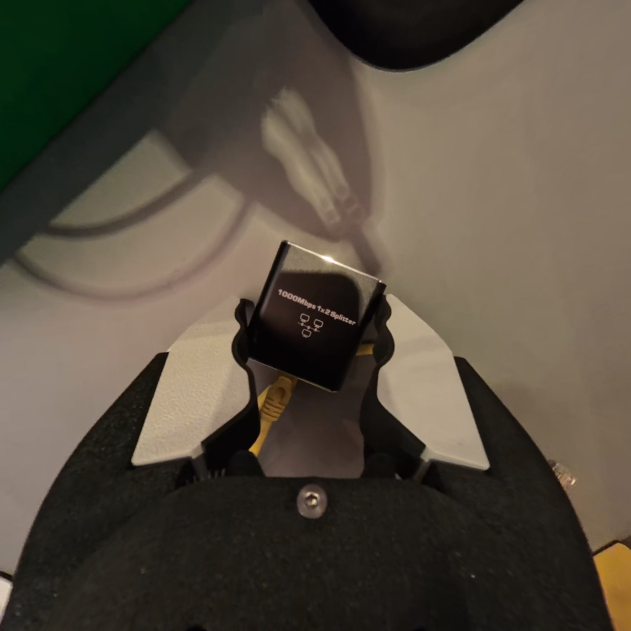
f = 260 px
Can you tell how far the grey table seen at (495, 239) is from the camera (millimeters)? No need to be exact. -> 140 mm
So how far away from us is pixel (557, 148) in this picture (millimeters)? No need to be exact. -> 131 mm
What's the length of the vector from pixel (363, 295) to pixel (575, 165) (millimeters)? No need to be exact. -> 128 mm
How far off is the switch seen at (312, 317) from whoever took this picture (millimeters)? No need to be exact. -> 122 mm
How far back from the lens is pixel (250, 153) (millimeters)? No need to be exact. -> 132 mm
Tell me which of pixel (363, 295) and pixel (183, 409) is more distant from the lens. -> pixel (363, 295)
